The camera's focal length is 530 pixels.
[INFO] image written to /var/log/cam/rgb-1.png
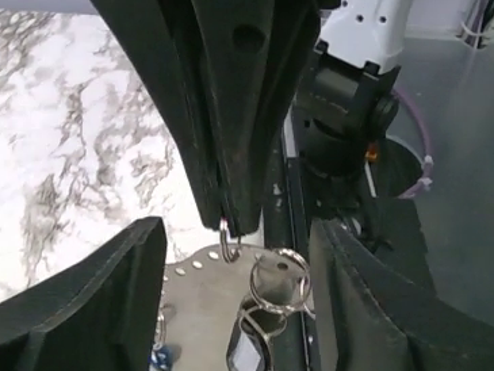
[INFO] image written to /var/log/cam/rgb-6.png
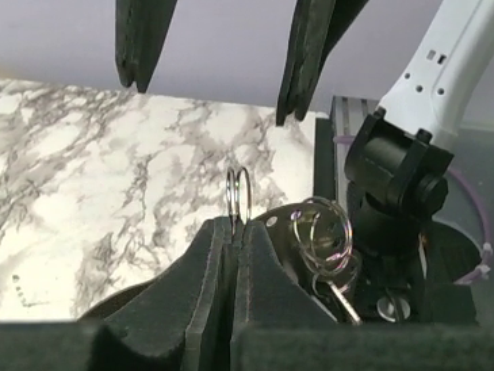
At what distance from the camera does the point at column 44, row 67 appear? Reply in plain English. Close to 82 centimeters.
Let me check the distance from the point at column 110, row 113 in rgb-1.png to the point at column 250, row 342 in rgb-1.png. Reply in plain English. About 43 centimeters apart.
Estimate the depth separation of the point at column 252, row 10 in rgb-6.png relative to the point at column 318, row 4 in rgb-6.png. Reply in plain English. That's about 59 centimeters.
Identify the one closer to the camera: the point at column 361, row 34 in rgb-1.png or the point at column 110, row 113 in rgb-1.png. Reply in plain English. That's the point at column 361, row 34 in rgb-1.png.
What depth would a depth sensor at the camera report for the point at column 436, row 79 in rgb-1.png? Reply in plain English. Somewhere near 69 centimeters.
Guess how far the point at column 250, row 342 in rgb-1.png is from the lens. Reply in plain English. 21 centimeters from the camera.
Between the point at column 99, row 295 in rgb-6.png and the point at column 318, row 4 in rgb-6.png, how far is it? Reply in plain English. Around 41 centimeters, point to point.
